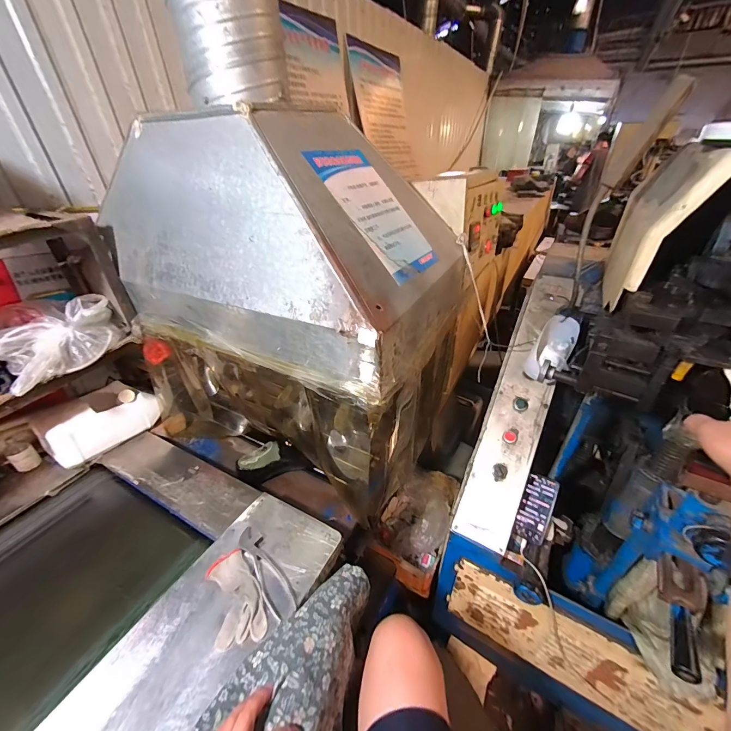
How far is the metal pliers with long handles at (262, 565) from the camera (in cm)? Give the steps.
Edge pixels: (246, 526), (288, 616)
Physical size parallel to the image plane ≈ 18.7 cm
Size in pixels = √((288 - 246)² + (616 - 526)²) = 99 px
Focal length ≈ 330 px
Depth = focal length × physical size / size in pixels = 330 × 18.7 / 99 = 62.3 cm
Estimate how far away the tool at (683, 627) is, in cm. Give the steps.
Edge pixels: (683, 560), (683, 680)
Physical size parallel to the image plane ≈ 15.8 cm
Size in pixels = 680 - 560 = 120 px
Depth = focal length × physical size / size in pixels = 330 × 15.8 / 120 = 43.5 cm
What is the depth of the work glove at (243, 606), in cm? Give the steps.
Edge pixels: (231, 551), (242, 644)
Physical size parallel to the image plane ≈ 16.6 cm
Size in pixels = √((242 - 231)² + (644 - 551)²) = 94 px
Depth = focal length × physical size / size in pixels = 330 × 16.6 / 94 = 58.3 cm
